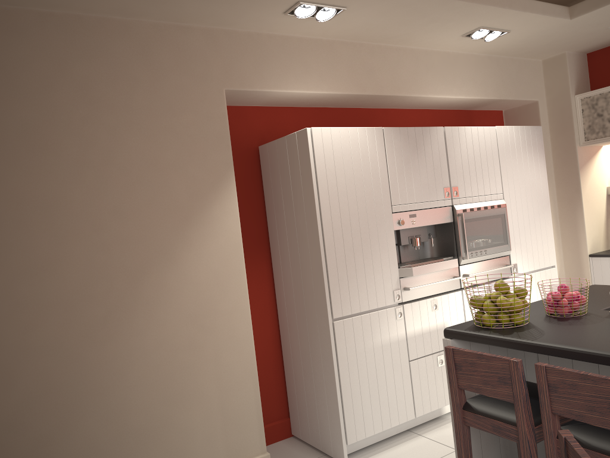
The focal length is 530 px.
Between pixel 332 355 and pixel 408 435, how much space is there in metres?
0.98

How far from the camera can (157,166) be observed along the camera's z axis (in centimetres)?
325

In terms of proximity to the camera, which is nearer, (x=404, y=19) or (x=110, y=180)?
(x=110, y=180)

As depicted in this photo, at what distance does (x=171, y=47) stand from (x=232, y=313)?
5.72 ft

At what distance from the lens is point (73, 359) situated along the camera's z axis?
116 inches

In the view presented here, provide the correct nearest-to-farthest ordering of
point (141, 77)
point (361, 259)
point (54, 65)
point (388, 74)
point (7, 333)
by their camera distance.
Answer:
1. point (7, 333)
2. point (54, 65)
3. point (141, 77)
4. point (361, 259)
5. point (388, 74)

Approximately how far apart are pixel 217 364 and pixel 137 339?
0.55m

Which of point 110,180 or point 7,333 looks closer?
point 7,333

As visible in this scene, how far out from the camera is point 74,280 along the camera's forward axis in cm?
297

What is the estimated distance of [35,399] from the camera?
112 inches

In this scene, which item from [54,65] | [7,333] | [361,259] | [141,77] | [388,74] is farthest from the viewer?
[388,74]

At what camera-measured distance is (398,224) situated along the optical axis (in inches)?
152

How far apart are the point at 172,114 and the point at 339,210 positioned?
1.25 m

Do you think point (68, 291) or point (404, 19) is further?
point (404, 19)

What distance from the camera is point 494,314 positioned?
2719 mm

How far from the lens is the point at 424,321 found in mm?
3944

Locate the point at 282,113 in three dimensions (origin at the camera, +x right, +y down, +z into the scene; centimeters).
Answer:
(-18, -90, 424)

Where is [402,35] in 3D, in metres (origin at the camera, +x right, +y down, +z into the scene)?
(0.76, -1.48, 4.11)

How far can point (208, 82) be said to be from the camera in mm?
3455

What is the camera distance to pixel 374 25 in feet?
12.5

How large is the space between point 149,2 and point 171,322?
1886 mm

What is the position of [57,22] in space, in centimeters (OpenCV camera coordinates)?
(-140, -115, 299)

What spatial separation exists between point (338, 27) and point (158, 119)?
1.46 meters
